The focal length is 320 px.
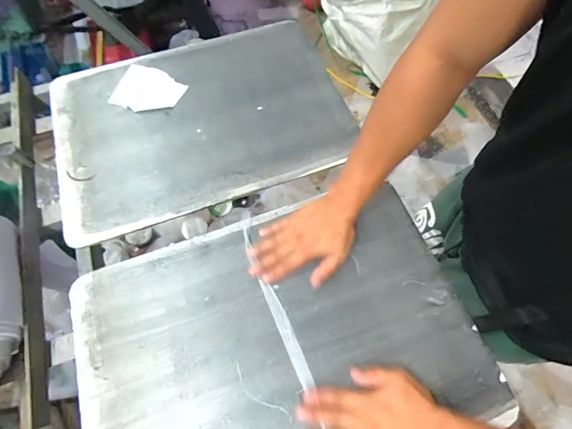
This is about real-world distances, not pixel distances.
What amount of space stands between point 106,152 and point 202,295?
338 mm

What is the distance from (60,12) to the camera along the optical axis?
173.4 cm

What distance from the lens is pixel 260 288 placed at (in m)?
0.50

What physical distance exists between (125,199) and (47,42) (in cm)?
160.4

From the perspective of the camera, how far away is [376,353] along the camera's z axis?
0.47 metres

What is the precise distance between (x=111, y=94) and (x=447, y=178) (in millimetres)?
1399

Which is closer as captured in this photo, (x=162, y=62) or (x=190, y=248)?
(x=190, y=248)

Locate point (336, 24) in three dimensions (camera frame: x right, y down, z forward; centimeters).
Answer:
(25.1, -95.2, 160.2)

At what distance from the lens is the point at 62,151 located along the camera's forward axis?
23.91 inches

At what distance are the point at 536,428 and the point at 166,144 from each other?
153.9cm

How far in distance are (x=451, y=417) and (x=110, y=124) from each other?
28.88 inches

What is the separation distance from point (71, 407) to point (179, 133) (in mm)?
1047

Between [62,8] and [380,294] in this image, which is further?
[62,8]

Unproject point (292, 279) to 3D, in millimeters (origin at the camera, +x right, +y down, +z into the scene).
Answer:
(10, 103, 509)

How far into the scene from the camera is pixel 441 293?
498mm

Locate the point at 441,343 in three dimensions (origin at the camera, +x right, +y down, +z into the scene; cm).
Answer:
(22.9, 18.9, 47.0)

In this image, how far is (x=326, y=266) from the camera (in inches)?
19.22

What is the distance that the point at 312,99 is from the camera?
65.1 cm

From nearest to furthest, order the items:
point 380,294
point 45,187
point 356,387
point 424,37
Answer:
point 424,37 → point 356,387 → point 380,294 → point 45,187

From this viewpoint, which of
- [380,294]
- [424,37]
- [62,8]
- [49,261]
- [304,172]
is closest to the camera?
[424,37]

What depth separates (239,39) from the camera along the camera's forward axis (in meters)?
0.72

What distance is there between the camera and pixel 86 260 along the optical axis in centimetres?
58.2

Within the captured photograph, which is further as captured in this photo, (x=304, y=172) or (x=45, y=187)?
(x=45, y=187)
